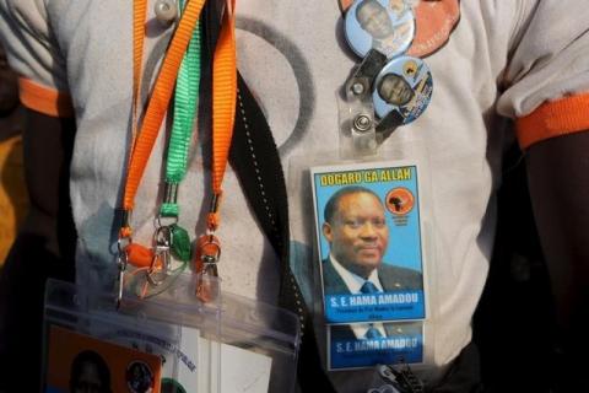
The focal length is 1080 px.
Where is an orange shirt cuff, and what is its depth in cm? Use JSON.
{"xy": [44, 98], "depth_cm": 78.4}
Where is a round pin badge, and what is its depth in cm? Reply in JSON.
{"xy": [403, 89], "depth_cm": 63.8}
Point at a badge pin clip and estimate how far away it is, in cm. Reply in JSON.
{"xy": [161, 256], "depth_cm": 65.5}
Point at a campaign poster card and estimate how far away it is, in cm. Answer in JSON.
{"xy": [369, 242], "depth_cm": 64.4}
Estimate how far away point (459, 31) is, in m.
0.640
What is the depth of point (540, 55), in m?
0.628
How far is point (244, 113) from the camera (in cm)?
65.0
